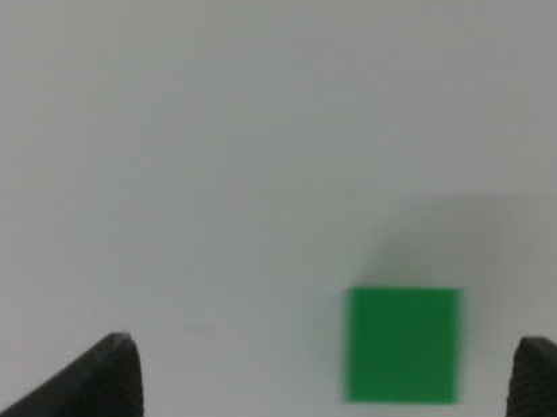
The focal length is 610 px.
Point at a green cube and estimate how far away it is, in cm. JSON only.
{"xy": [402, 344], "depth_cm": 27.1}
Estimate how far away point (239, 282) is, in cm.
32.3
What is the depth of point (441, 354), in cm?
26.9
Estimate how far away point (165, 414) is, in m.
0.316
